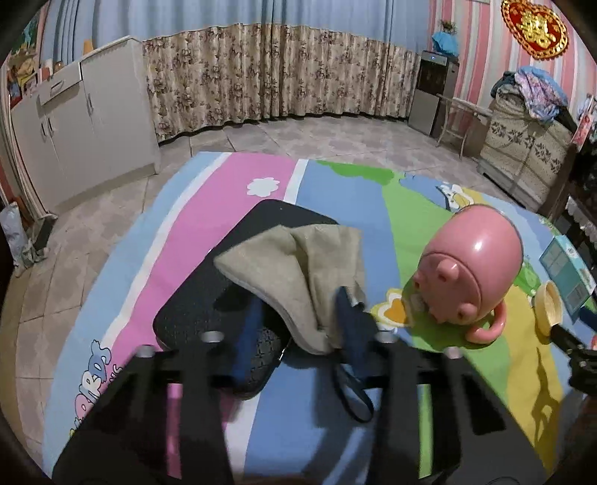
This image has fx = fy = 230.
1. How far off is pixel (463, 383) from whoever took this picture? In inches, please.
1.9 inches
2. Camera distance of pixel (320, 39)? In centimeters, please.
153.0 centimeters
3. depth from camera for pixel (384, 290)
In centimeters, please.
16.2 centimeters
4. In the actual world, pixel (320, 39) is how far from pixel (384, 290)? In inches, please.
90.9 inches
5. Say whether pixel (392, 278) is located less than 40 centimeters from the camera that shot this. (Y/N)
Y
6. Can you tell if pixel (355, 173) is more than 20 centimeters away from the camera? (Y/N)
Y
